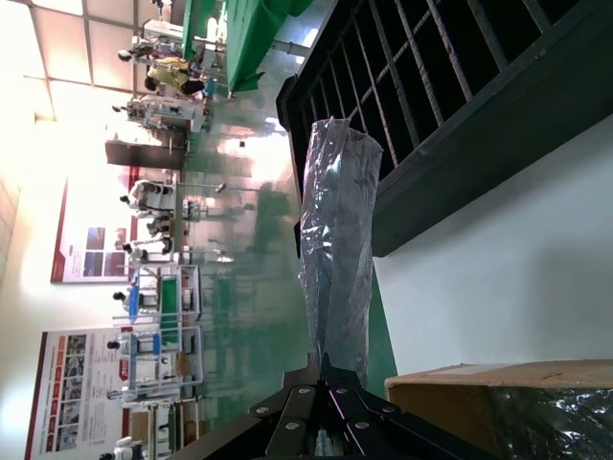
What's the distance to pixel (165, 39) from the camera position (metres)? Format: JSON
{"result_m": 5.34}

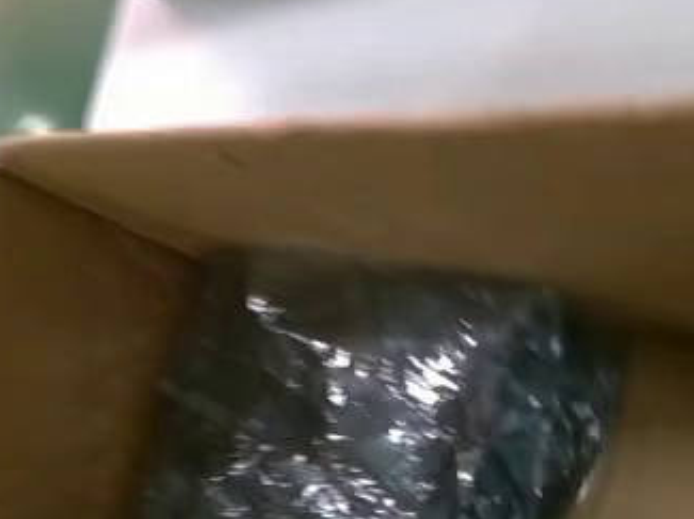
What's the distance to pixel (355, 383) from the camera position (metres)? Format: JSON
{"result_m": 0.32}

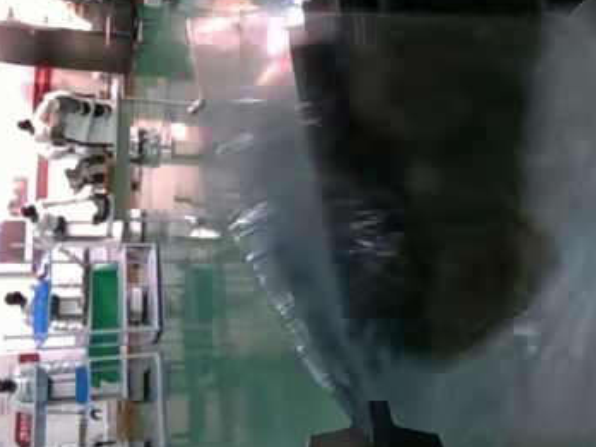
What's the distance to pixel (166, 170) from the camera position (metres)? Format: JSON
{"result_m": 6.41}

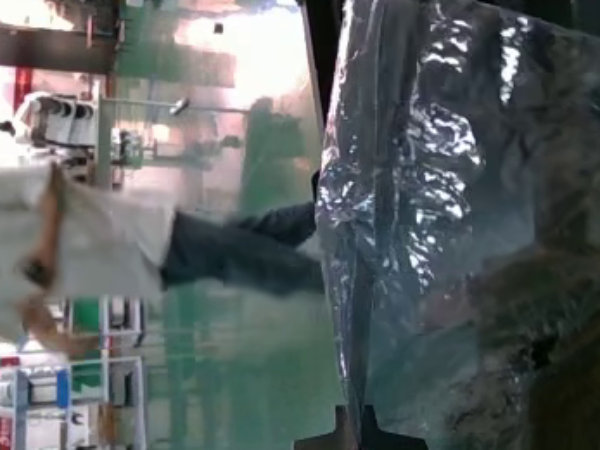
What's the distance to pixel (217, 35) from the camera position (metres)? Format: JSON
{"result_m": 4.44}

